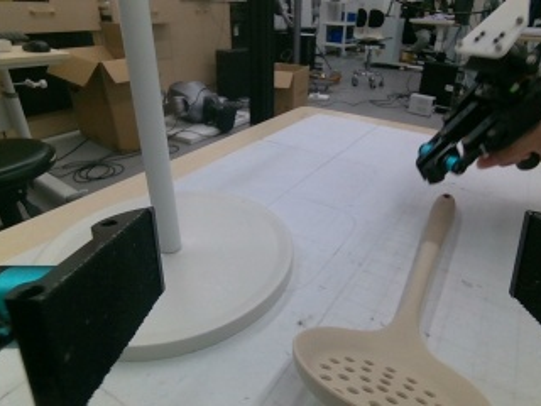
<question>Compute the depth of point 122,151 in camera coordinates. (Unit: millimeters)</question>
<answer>about 2199 millimeters</answer>
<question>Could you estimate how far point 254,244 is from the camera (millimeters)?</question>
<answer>about 326 millimeters</answer>
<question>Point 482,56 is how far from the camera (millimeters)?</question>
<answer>about 316 millimeters</answer>
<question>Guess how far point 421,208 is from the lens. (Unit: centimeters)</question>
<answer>about 40.2 centimeters</answer>
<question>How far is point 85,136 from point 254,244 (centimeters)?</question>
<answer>about 243.3 centimeters</answer>
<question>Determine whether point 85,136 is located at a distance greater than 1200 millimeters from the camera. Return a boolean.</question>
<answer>true</answer>
